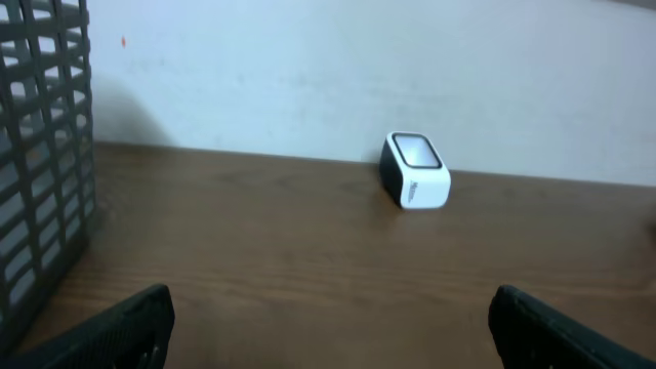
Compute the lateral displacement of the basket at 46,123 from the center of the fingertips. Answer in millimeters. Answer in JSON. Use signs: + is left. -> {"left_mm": 212}
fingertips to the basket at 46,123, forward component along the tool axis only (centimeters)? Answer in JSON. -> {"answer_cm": 17.0}
